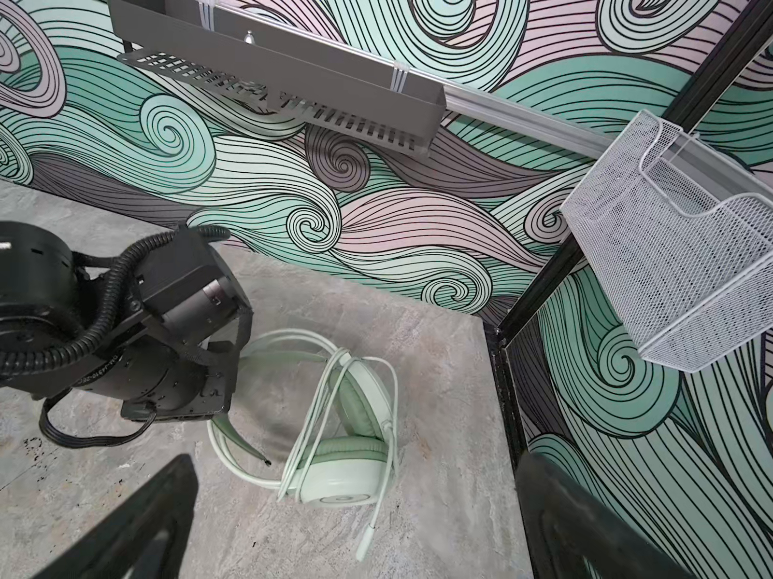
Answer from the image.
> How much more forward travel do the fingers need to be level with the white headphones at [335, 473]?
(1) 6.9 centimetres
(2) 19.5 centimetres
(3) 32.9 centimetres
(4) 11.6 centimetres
4
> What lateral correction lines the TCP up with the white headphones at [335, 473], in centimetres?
1.6 centimetres left
